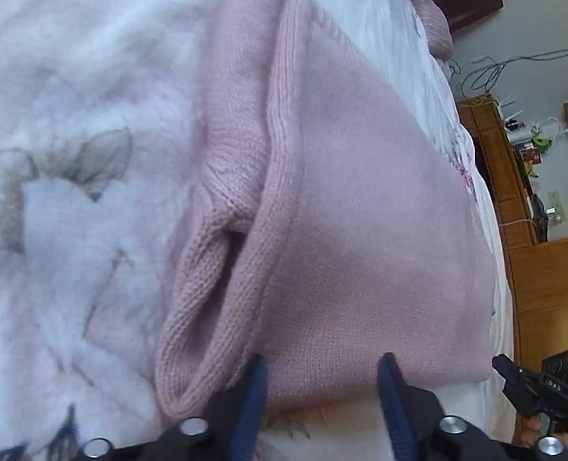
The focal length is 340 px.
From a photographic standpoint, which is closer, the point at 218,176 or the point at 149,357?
the point at 149,357

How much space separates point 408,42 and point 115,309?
75.8cm

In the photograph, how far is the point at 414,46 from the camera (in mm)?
674

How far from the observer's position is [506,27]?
4.832 feet

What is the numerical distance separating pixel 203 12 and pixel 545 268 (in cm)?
196.5

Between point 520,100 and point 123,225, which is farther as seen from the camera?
point 520,100

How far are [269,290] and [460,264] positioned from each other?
23.3 centimetres

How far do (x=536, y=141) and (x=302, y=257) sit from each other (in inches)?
112.44

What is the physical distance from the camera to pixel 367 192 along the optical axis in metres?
0.181

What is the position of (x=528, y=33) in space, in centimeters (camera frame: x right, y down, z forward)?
(146.5, -133.2, 144.7)

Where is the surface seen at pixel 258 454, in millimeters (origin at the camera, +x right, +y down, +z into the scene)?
(-11, 81, 104)

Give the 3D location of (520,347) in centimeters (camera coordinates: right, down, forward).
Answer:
(125.3, 59.5, 138.9)

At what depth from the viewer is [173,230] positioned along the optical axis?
0.112 m

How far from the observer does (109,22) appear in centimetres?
10.1

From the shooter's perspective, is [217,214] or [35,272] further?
[217,214]

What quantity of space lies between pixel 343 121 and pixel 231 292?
0.409 feet

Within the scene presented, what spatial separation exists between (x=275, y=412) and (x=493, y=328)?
57.5 cm

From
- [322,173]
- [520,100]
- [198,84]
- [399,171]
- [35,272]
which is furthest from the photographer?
[520,100]

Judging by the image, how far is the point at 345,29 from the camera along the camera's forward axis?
0.934ft

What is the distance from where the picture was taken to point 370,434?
6.15 inches

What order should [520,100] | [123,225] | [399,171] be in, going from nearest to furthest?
[123,225], [399,171], [520,100]

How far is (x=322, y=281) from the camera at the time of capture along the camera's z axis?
143 millimetres

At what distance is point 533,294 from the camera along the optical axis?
4.708 ft
